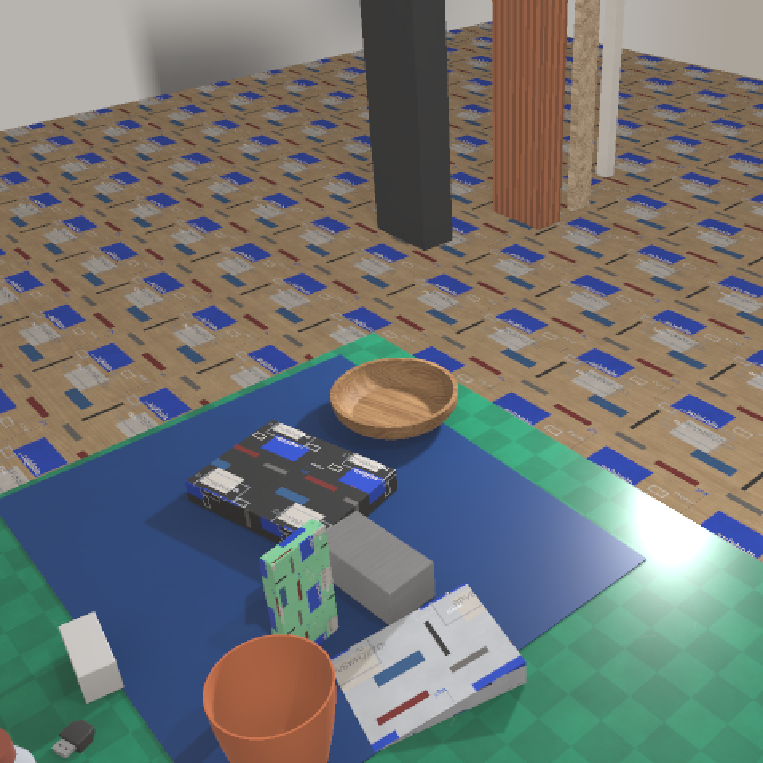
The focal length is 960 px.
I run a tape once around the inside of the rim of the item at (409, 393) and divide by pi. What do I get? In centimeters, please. 12
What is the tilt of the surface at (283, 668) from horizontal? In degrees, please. 82
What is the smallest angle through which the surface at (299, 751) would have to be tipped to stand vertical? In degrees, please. 7
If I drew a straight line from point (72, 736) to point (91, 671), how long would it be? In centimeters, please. 5
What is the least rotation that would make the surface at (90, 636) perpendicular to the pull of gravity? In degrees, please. 0
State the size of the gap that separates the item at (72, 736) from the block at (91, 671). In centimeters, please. 2
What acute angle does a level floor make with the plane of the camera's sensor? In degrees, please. 58
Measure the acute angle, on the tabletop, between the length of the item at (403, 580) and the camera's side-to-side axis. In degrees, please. 48
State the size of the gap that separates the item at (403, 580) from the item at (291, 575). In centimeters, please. 3
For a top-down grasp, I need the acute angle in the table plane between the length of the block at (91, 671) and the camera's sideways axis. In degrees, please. 62
